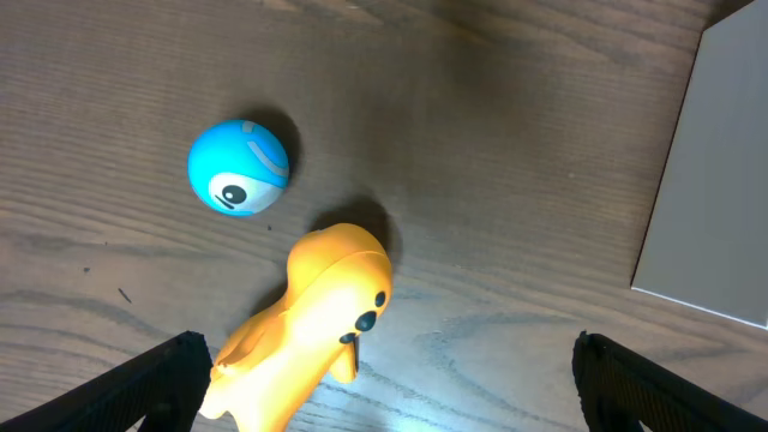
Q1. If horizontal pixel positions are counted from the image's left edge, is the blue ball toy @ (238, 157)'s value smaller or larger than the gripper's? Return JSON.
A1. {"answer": "smaller"}

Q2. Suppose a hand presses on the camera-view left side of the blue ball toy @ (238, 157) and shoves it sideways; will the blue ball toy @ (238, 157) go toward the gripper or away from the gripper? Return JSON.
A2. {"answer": "toward the gripper"}

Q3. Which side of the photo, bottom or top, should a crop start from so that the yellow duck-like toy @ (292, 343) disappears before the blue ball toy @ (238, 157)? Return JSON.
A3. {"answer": "bottom"}

